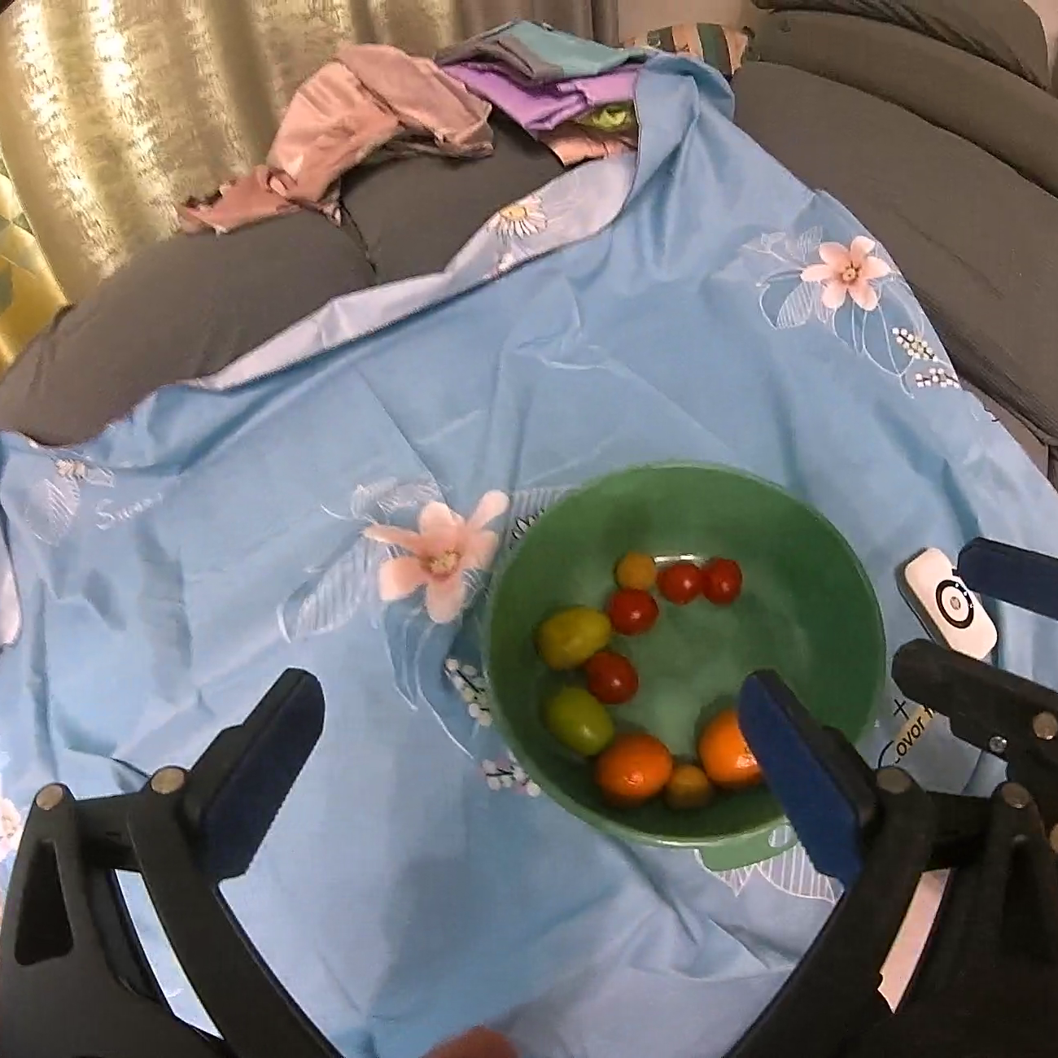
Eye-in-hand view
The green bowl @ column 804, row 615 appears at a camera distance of 27.4 centimetres.
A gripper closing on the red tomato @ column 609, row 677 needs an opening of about 3.3 centimetres.
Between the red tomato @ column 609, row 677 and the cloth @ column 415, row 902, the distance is 17.9 centimetres.
